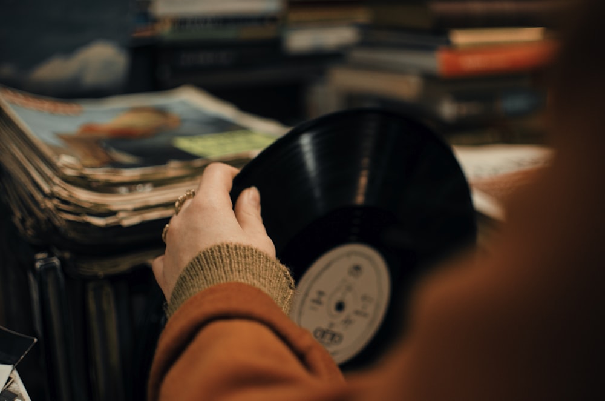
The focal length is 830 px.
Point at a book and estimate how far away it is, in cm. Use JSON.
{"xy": [437, 93], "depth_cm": 97.3}
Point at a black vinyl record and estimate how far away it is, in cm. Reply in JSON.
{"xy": [360, 221], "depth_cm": 64.6}
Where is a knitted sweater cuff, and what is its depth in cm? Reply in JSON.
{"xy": [233, 271], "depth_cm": 52.6}
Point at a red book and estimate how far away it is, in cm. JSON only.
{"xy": [459, 59], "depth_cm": 95.4}
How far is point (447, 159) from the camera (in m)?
0.677
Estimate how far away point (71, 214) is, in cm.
61.4
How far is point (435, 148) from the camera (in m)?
0.670
